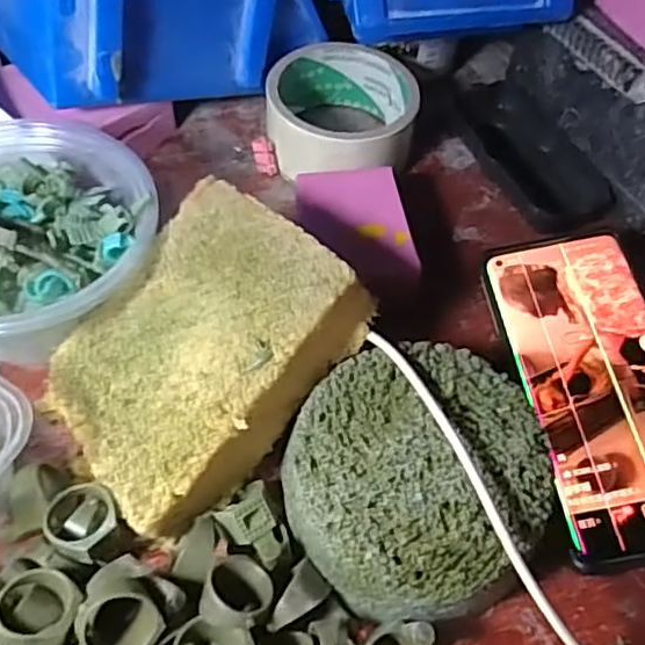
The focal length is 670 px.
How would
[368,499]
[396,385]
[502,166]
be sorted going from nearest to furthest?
[368,499] < [396,385] < [502,166]

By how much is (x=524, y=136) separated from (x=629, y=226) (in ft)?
0.30

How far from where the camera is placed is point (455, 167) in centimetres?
41.2

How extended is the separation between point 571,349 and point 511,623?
0.12 metres

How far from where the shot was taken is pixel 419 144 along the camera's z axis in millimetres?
418

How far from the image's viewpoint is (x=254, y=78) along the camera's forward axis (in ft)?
1.29

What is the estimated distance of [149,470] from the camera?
25.8 centimetres

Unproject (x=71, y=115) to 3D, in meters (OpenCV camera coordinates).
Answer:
(-0.135, -0.112, 0.367)

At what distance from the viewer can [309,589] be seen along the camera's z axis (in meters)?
0.25

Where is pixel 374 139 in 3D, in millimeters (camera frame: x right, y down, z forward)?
(29, -101, 368)

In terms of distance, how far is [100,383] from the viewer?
0.912ft

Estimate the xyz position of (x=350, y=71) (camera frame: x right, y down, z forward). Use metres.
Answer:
(0.018, -0.157, 0.418)

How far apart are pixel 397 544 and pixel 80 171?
22.8 centimetres

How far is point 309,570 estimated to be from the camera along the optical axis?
0.847ft

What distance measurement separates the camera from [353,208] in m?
0.34

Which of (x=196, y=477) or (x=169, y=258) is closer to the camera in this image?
(x=196, y=477)

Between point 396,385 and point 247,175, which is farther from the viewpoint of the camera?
point 247,175

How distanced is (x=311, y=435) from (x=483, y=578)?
3.23 inches

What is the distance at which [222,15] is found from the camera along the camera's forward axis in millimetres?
368

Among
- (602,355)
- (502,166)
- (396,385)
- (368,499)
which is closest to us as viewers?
(368,499)

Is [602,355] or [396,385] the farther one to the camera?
[602,355]

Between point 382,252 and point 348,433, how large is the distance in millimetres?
99

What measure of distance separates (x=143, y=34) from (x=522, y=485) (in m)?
0.29
